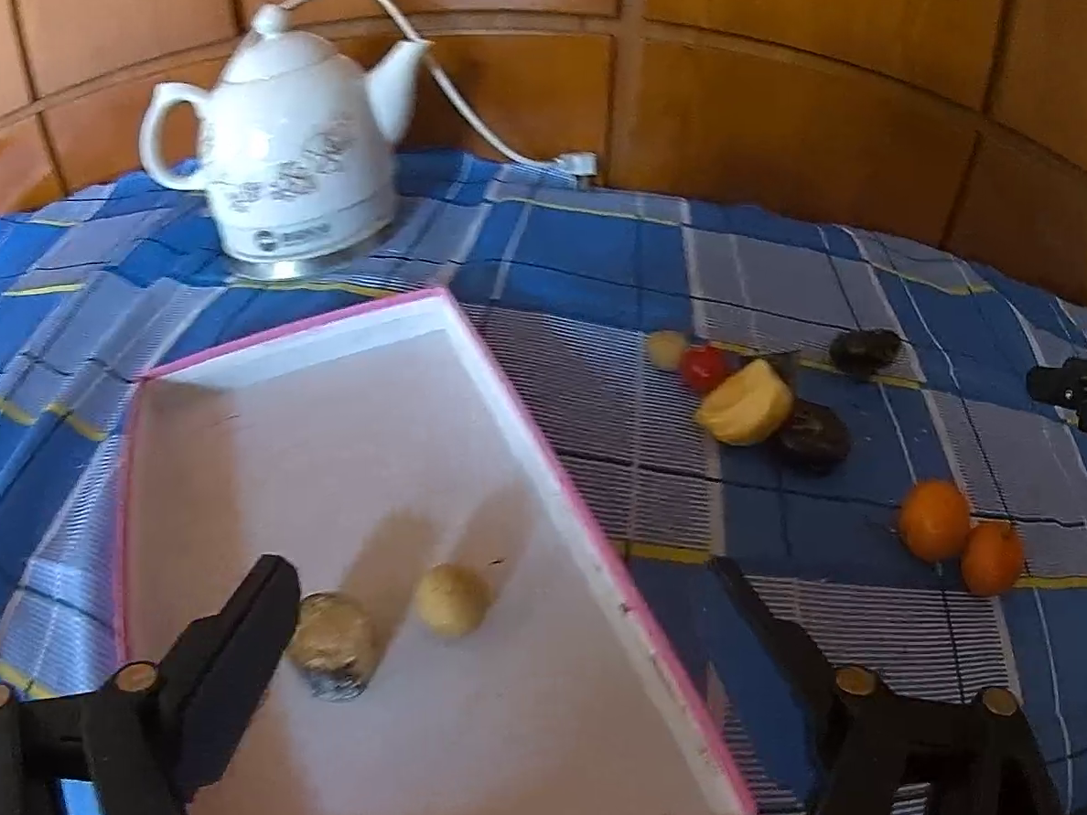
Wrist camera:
Would the small yellow round fruit at (450, 595) need a longer hook than the white flowered kettle to pull it in to the camera? no
If the lens is focused on the small yellow round fruit at (450, 595), should I tell the photographer to turn the focus farther or nearer to sharpen the white flowered kettle? farther
Starting from the centre of the picture, which direction leads toward the white flowered kettle, left or right? left
